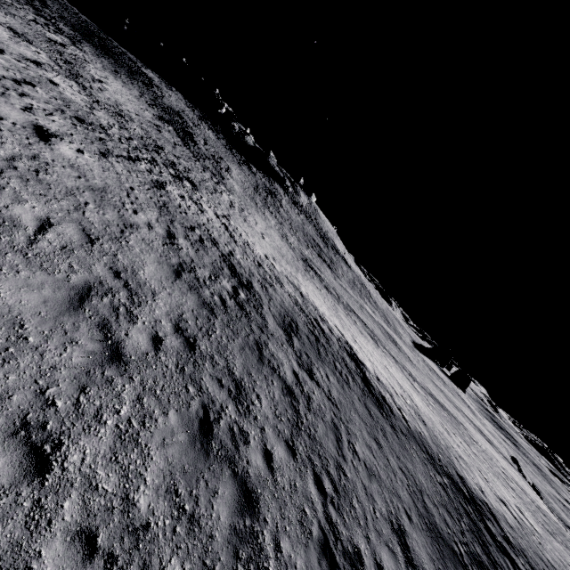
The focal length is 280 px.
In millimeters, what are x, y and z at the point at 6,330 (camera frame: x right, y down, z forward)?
(-4826, 795, 4941)

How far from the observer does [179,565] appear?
4500 mm

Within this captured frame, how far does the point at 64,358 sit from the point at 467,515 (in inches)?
680

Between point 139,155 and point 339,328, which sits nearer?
point 139,155

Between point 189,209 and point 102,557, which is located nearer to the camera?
point 102,557

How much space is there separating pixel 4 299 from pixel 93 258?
2593 mm

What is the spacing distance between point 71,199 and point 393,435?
16.2 meters

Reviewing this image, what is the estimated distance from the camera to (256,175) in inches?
2466

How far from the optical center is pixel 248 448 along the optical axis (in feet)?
23.0

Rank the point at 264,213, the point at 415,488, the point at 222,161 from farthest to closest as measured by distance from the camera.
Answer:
1. the point at 222,161
2. the point at 264,213
3. the point at 415,488

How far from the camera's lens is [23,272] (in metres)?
5.88

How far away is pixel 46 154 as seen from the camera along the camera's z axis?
954 centimetres

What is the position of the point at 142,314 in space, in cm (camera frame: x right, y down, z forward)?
(-376, 79, 754)

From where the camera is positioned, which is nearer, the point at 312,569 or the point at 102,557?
the point at 102,557

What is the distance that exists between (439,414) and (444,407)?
8.38 m

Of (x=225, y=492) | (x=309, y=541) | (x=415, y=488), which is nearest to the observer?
(x=225, y=492)

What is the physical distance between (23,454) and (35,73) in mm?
20098

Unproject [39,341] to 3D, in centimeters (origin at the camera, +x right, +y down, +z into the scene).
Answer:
(-449, 103, 521)

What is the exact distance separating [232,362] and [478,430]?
46.8m

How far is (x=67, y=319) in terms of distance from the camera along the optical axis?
5.89 m

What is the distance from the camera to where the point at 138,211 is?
11.5 m

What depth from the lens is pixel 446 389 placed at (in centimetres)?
5438

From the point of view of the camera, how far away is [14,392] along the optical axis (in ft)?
14.6
